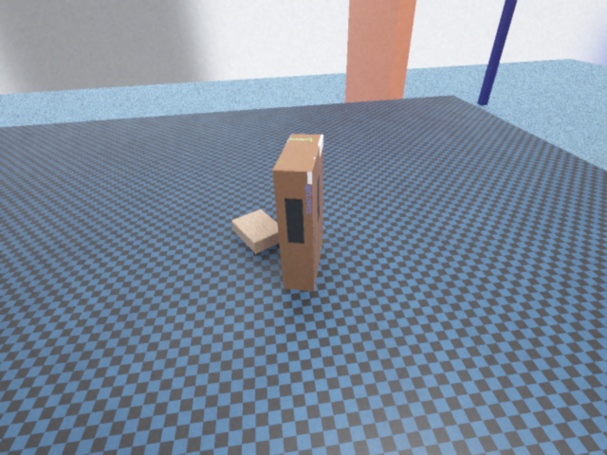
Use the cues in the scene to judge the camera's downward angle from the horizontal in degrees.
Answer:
36°
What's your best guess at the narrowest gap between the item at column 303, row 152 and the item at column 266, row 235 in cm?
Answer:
1.3 centimeters
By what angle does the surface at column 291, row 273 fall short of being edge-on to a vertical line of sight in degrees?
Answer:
0°
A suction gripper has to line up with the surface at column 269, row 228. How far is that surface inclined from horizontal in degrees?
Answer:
1°
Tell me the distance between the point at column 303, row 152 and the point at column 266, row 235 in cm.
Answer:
12.0 centimeters
